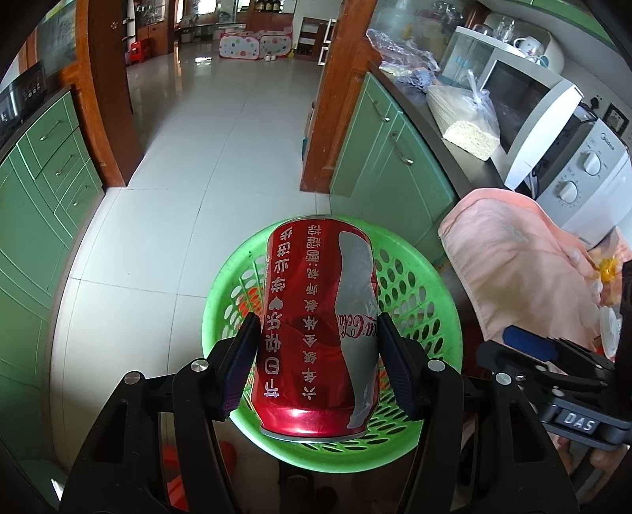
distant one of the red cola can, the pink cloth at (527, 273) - the pink cloth
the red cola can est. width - 5.1 centimetres
